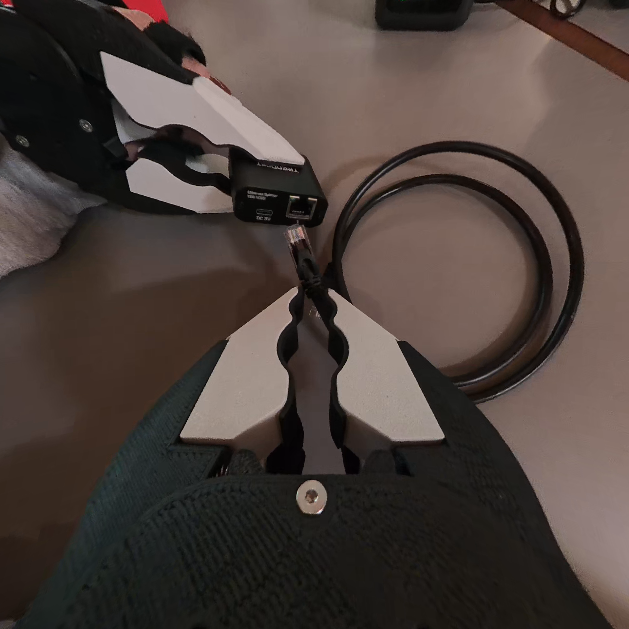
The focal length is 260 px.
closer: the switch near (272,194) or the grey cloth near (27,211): The switch.
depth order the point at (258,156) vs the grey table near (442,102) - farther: The grey table near (442,102).
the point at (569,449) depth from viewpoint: 14 centimeters.
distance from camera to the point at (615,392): 14 centimeters.
